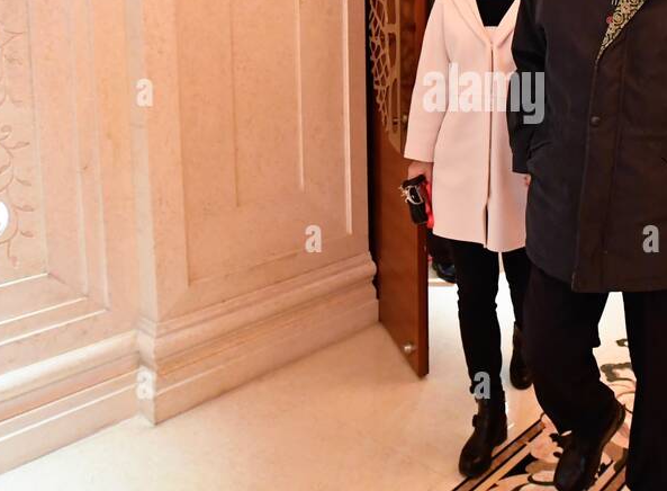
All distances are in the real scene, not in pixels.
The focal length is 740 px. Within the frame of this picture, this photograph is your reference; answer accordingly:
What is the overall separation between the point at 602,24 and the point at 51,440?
1912 millimetres

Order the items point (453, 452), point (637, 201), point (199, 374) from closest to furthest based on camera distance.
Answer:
point (637, 201), point (453, 452), point (199, 374)

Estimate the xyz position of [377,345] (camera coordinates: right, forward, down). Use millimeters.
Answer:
(181, 2892, 369)

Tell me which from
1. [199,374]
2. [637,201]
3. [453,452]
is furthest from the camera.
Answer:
[199,374]

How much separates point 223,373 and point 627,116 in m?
1.73

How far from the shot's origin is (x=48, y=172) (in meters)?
2.25

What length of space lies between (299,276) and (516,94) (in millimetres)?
1414

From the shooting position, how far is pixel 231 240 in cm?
261

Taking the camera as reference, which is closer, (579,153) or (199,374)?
(579,153)

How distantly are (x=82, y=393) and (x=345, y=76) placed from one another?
137 centimetres

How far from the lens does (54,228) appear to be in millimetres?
2297

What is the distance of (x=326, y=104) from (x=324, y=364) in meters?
0.95

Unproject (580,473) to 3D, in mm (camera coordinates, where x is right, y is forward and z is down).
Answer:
(575, 1703, 525)

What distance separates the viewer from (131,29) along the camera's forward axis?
2.29 metres

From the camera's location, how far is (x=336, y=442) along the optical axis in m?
2.25

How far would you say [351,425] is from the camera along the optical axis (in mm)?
2333

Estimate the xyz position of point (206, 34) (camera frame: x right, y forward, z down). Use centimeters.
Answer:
(-39, 239, -67)

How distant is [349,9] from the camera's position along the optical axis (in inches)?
109

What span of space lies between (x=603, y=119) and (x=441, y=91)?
2.34 ft

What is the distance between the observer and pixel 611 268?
51.4 inches

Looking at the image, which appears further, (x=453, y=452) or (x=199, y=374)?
(x=199, y=374)

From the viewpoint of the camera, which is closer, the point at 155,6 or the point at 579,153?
the point at 579,153

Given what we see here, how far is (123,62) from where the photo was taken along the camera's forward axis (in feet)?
7.63
